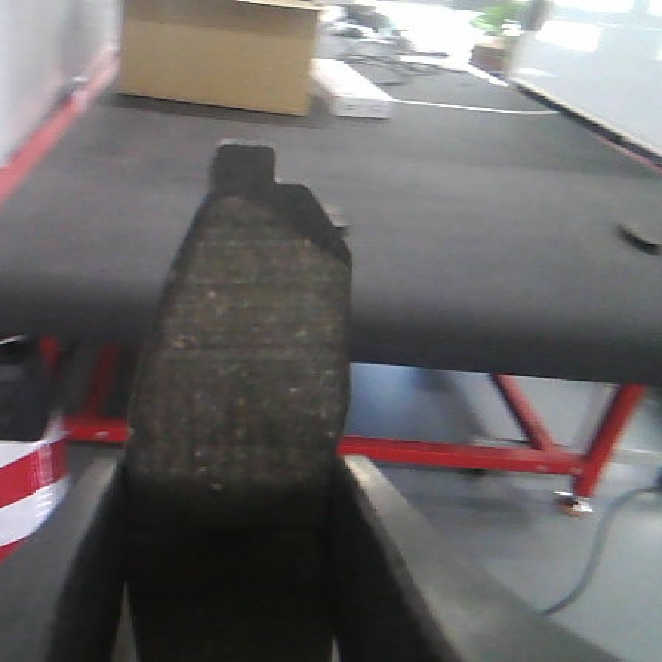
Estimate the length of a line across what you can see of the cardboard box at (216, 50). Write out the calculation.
Real size: about 42.2 cm
Endpoints: (122, 42), (309, 58)
Apparent size = sqrt((309 - 122)^2 + (58 - 42)^2) = 188 px
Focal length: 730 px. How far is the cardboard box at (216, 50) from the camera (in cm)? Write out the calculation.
Distance from the camera = focal length * real size / apparent size = 730 * 42.2 / 188 = 163.9 cm
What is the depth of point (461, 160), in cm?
150.5
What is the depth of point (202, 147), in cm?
138.2
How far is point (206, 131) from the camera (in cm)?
151.1
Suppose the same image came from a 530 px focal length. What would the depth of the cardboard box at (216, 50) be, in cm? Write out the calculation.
Distance from the camera = focal length * real size / apparent size = 530 * 42.2 / 188 = 119.0 cm
